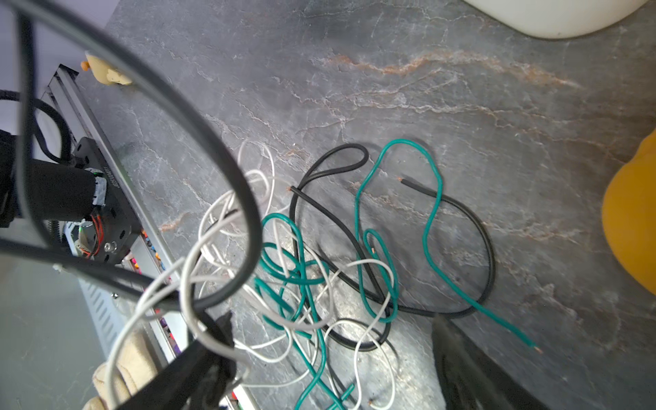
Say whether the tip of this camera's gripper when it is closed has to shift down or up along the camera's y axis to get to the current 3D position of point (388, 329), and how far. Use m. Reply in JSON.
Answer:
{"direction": "down", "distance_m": 0.031}

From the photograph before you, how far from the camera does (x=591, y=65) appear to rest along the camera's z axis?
0.14 meters

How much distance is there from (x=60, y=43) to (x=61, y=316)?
0.45 meters

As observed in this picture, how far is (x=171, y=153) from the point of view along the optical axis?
10.61 inches

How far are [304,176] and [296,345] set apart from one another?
0.409 feet

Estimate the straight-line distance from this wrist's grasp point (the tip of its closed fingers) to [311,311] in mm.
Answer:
83

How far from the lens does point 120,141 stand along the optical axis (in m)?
0.32

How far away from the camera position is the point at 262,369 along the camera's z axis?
0.602 ft

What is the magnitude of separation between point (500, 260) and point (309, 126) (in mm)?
166

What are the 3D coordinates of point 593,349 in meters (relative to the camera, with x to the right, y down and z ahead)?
(0.134, 0.073, 0.118)

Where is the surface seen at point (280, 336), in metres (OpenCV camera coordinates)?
(-0.040, 0.103, 0.182)

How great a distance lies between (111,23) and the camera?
383 millimetres

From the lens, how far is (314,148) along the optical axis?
198mm

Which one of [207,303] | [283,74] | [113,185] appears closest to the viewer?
[207,303]

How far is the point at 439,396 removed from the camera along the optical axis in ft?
0.45

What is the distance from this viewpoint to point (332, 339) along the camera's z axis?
0.547 feet

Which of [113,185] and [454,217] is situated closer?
[454,217]

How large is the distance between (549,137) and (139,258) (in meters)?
0.39

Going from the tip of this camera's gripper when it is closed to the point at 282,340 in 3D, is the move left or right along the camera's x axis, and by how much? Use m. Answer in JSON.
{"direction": "left", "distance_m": 0.038}

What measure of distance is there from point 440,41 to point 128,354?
0.38 m

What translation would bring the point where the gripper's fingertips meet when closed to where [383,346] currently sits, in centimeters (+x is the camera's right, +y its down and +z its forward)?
(3.6, 4.3, 6.0)

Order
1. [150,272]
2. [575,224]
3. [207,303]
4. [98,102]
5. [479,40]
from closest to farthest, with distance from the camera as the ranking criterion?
[207,303] < [575,224] < [479,40] < [150,272] < [98,102]

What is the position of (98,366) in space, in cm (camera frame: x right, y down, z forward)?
(-25.7, 17.6, 25.4)

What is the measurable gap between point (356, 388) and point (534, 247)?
0.14 m

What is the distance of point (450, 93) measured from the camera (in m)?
0.16

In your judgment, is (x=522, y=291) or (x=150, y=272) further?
(x=150, y=272)

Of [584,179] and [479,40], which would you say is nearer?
[584,179]
